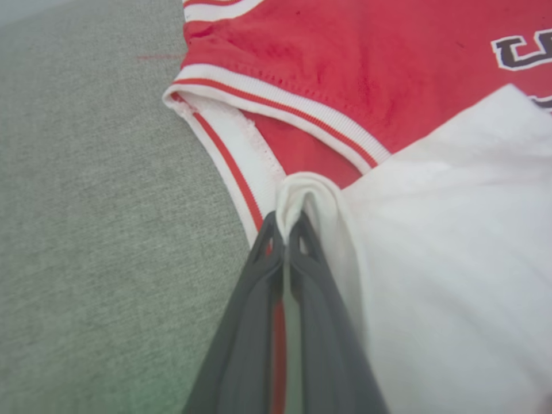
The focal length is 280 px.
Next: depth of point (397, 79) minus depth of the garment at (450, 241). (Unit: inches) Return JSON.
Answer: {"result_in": 1.2}
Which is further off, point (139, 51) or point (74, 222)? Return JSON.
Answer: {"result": "point (139, 51)"}
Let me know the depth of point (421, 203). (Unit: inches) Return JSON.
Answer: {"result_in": 3.8}
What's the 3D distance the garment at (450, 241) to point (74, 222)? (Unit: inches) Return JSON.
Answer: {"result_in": 5.7}
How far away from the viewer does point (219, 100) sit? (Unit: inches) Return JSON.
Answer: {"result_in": 5.1}
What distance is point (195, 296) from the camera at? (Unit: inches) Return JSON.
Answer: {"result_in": 4.1}
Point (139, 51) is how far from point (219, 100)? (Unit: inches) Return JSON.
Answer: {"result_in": 2.9}
